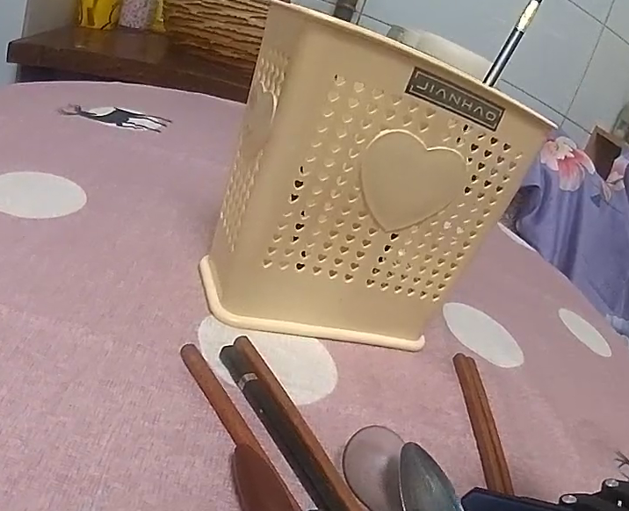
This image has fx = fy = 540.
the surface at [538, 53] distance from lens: 125 centimeters
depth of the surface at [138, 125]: 49 centimeters
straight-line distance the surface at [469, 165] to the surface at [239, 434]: 16 centimeters
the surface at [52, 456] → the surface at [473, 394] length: 23 centimeters
